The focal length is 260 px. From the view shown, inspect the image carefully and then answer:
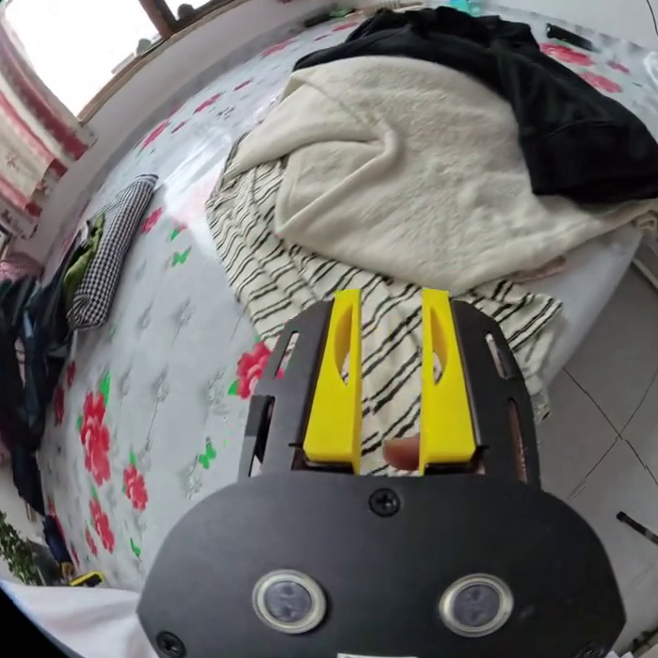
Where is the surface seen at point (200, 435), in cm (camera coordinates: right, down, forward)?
(-22.4, 18.4, 41.8)

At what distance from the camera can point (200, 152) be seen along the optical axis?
2.594 feet

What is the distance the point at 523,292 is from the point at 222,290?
50.4 cm

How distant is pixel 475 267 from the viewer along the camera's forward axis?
0.957ft

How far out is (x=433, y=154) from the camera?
12.63 inches

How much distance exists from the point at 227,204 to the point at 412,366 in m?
0.52

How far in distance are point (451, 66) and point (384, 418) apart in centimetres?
54.0

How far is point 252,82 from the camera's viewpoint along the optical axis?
943 millimetres

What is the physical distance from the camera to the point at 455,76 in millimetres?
260

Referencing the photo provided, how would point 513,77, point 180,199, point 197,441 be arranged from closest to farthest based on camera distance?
point 513,77, point 197,441, point 180,199

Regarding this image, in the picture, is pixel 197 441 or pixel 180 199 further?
pixel 180 199

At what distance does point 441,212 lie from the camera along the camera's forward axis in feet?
1.04

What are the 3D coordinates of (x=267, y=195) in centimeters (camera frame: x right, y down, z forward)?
(-11.8, -23.7, 43.6)

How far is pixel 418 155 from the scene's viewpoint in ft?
1.08

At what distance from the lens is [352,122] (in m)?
0.37

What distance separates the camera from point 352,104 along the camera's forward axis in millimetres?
353

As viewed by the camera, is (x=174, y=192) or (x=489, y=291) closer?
(x=489, y=291)

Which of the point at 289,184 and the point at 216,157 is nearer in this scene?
the point at 289,184

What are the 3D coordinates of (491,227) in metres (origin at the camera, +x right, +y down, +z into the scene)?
(0.217, -0.135, 0.290)

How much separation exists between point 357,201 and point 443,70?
0.28 m

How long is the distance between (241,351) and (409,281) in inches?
11.43

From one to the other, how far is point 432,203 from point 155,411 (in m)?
0.63

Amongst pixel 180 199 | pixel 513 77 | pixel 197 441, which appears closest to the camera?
pixel 513 77
